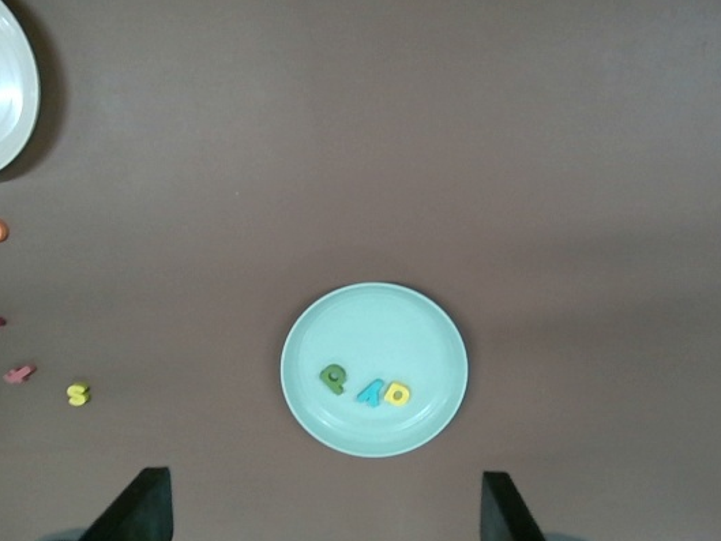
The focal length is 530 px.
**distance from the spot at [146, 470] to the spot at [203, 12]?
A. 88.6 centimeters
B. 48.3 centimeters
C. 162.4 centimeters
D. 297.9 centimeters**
B. 48.3 centimeters

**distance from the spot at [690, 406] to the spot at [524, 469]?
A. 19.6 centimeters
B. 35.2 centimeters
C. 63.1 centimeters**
A. 19.6 centimeters

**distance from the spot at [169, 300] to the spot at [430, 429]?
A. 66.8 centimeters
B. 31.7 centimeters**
B. 31.7 centimeters

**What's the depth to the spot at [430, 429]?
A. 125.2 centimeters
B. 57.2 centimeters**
B. 57.2 centimeters

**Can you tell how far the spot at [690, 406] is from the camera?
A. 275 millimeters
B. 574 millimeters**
B. 574 millimeters

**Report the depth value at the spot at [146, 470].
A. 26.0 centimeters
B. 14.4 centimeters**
B. 14.4 centimeters

